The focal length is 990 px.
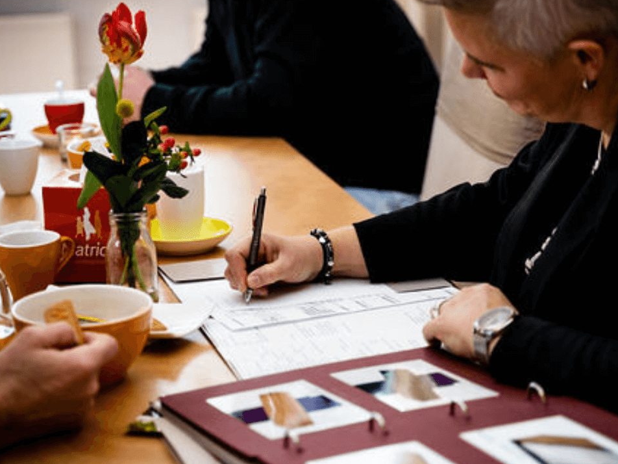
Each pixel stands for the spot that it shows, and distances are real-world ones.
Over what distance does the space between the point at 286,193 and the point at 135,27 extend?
0.64m

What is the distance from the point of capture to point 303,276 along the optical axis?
1.30m

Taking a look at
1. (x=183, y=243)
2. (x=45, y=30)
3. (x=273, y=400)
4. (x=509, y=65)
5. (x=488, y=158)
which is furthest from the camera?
(x=45, y=30)

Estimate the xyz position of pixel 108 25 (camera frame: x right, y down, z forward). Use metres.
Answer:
(-0.23, -0.24, 1.15)

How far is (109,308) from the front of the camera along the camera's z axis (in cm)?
104

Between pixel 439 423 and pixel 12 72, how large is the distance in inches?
151

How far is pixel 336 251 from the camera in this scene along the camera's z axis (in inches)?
53.0

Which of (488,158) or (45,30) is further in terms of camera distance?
(45,30)

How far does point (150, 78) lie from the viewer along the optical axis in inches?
96.6

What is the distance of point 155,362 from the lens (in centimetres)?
105

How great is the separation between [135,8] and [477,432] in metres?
3.87

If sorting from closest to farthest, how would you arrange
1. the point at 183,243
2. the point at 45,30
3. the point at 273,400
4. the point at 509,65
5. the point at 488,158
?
1. the point at 273,400
2. the point at 509,65
3. the point at 183,243
4. the point at 488,158
5. the point at 45,30

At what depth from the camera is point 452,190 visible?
60.6 inches

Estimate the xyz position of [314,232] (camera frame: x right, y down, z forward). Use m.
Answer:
(0.01, 0.00, 1.36)

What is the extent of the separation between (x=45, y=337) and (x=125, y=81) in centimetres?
159

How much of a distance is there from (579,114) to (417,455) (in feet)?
1.69

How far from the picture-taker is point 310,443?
80 centimetres

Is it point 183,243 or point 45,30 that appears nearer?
point 183,243

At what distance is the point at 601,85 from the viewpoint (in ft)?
3.55

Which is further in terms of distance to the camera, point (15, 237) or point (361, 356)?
point (15, 237)

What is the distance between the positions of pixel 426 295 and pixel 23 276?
1.66 feet

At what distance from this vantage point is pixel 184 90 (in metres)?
2.35

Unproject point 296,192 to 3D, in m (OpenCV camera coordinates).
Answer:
(-0.02, -0.07, 1.77)
